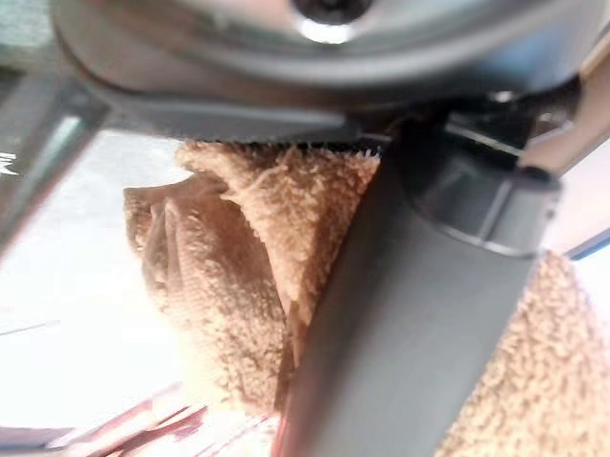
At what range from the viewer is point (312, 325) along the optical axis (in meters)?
0.068

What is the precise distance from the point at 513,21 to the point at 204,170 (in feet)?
0.266

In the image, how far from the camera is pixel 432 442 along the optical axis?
0.061m

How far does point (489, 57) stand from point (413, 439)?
7.4cm

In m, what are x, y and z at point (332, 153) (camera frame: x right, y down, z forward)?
(0.007, -0.020, 0.079)

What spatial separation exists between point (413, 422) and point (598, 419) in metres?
0.053

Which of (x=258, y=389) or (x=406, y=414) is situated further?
(x=258, y=389)

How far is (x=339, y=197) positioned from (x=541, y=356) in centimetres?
6.9

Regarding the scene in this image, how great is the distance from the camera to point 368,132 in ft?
0.201

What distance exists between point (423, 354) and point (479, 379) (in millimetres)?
15

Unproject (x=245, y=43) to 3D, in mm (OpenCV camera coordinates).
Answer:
(-9, -29, 47)

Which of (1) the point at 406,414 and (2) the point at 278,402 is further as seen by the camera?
(2) the point at 278,402

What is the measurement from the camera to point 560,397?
0.069 m

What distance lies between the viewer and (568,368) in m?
0.070

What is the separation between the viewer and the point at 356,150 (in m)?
0.076

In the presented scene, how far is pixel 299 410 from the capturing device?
0.068m

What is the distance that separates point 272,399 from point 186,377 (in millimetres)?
28

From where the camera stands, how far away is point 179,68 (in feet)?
0.169

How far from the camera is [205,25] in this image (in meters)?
0.045

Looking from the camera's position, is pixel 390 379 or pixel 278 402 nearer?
pixel 390 379

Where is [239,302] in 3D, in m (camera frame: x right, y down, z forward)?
(-0.019, 0.022, 0.086)
